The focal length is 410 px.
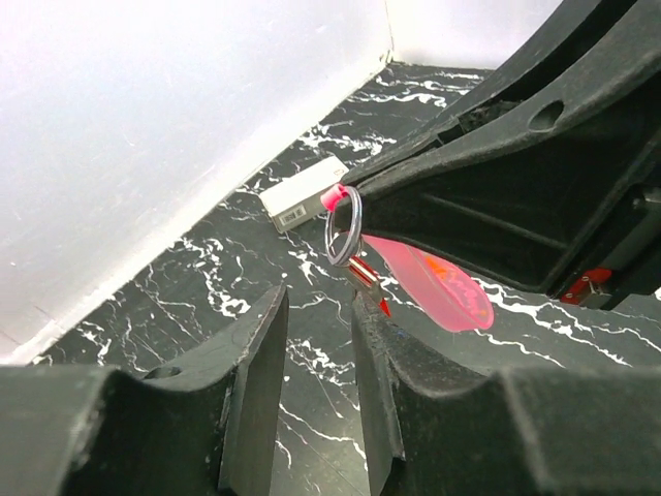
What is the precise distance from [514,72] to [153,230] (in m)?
0.53

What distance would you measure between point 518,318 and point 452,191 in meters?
0.25

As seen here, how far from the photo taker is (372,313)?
0.387 feet

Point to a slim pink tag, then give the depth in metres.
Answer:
(434, 284), 0.181 metres

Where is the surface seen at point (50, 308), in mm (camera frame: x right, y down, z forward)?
(-341, 72, 500)

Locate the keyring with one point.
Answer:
[344,226]

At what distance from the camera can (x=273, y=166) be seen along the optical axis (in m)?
0.62

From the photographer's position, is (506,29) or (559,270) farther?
(506,29)

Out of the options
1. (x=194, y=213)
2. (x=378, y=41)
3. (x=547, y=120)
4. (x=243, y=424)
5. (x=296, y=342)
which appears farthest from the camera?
(x=378, y=41)

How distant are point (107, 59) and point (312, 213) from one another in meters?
0.30

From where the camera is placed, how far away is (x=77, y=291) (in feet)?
1.70

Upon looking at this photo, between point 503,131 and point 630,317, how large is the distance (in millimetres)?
285

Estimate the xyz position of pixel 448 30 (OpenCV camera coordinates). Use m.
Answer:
(0.218, -0.381, 0.695)

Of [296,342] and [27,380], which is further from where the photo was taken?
[296,342]

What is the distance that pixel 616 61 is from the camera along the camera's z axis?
0.09 metres

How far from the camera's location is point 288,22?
62.3 centimetres

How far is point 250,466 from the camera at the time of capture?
0.08m

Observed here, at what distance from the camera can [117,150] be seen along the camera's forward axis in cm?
50.6

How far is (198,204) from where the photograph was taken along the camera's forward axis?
1.956ft
